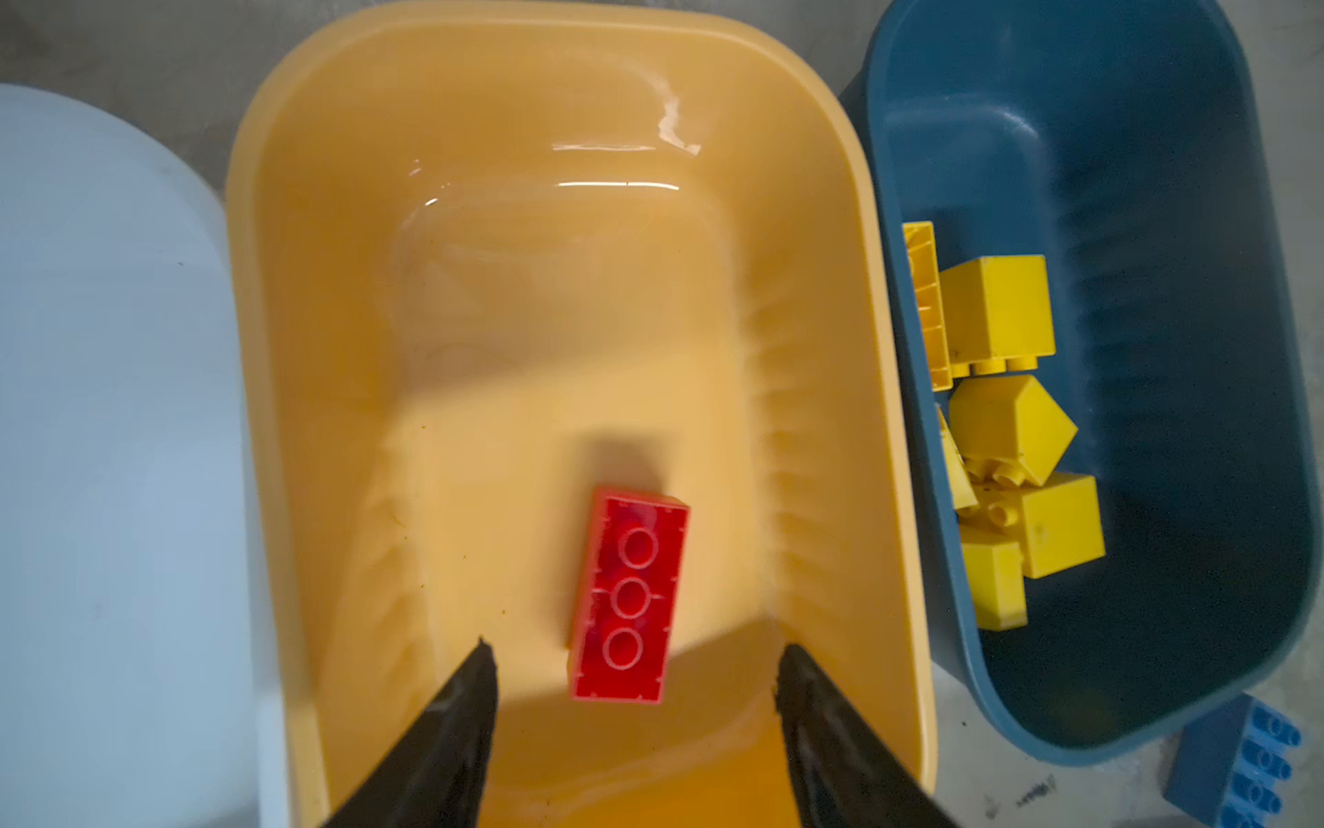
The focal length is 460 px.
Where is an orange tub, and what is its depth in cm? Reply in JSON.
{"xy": [554, 222], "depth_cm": 17.5}
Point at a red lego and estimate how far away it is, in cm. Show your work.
Pixel: (636, 530)
Endpoints: (580, 591), (674, 605)
Apparent size = √((674 - 580)² + (605 - 591)²) = 95 px
Actual size ≈ 3.2 cm
Distance = focal length · actual size / apparent size = 460 · 3.2 / 95 = 15.5 cm
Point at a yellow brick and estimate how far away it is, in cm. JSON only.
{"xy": [990, 553], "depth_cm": 17.9}
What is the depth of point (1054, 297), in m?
0.226
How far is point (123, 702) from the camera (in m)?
0.149
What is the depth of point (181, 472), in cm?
15.3
